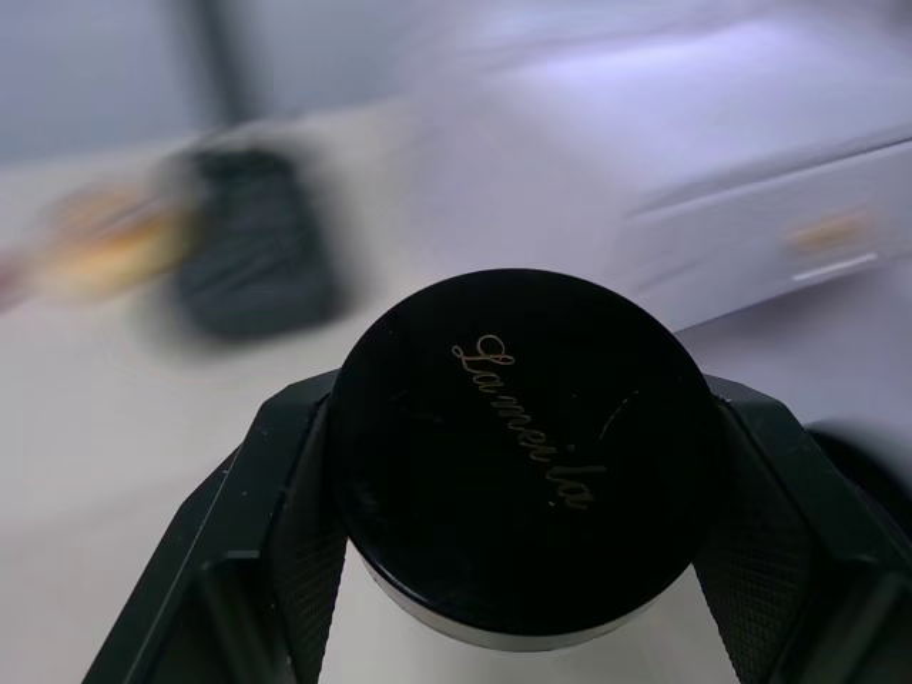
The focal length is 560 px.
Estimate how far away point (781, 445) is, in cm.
6.6
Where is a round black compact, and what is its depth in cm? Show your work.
Location: (523, 442)
Opposite edges: (423, 290), (626, 619)
Apparent size = √((626 - 423)² + (619 - 290)²) = 387 px
True size ≈ 5.0 cm
Depth = focal length × true size / apparent size = 560 × 5.0 / 387 = 7.2 cm
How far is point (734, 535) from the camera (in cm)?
6.9
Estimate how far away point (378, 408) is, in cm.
7.4
